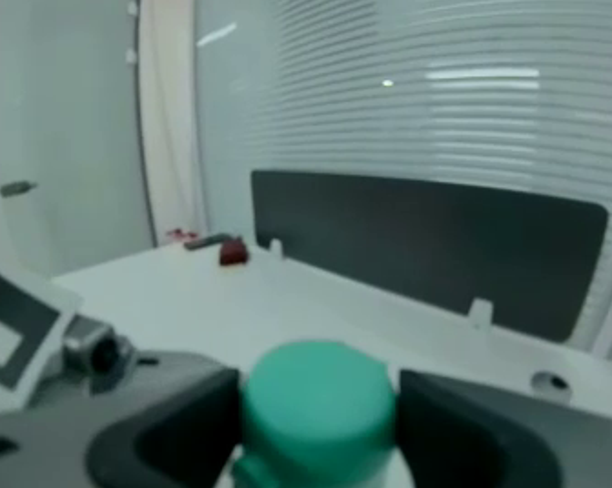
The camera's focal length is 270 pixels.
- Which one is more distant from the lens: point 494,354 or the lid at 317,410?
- point 494,354
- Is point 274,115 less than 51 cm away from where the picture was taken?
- no
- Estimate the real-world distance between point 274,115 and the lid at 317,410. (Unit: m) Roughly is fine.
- 0.77 m
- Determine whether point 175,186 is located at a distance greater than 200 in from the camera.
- no
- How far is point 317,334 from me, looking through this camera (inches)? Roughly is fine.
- 18 in
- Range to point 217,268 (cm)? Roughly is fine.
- 73 cm
